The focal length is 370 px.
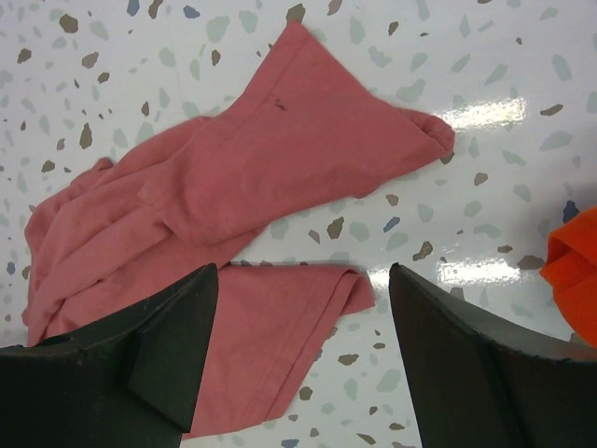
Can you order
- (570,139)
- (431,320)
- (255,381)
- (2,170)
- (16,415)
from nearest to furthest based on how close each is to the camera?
(16,415), (431,320), (570,139), (255,381), (2,170)

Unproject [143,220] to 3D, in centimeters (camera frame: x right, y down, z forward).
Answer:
(-13.1, -0.7, 29.4)

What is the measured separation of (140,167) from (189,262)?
0.301ft

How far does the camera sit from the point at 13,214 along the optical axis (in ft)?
1.293

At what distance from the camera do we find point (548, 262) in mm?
243

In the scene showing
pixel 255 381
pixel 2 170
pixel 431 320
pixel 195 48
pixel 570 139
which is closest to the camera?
pixel 431 320

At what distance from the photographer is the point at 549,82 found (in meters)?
0.255

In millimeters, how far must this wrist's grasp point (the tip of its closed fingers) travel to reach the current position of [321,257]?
171

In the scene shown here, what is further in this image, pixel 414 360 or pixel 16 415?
pixel 414 360

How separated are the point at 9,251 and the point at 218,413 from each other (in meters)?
0.295

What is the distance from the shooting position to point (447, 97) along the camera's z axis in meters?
0.272

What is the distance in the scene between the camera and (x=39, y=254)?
13.39 inches

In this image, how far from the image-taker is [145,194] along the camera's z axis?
0.926 ft

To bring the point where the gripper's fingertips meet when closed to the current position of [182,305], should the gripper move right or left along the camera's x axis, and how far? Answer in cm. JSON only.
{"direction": "left", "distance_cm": 3.4}

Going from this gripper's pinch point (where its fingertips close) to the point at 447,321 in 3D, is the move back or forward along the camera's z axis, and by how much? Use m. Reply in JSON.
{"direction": "back", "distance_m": 0.061}

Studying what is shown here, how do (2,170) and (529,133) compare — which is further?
(2,170)

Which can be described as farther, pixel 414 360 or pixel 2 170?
pixel 2 170

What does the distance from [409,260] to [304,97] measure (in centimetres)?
15.7

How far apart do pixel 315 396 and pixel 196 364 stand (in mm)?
257

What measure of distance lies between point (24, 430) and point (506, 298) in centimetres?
31.0

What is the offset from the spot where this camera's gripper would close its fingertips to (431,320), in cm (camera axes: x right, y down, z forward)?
(3.5, 0.7, -5.1)

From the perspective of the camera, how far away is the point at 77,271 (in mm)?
309

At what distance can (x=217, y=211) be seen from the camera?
11.52 inches

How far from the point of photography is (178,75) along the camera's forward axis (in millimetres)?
320

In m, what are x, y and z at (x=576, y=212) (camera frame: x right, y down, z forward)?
(0.198, -0.013, 0.266)

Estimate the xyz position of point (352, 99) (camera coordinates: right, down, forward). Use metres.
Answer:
(0.035, -0.100, 0.280)

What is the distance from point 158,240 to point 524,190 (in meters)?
0.287
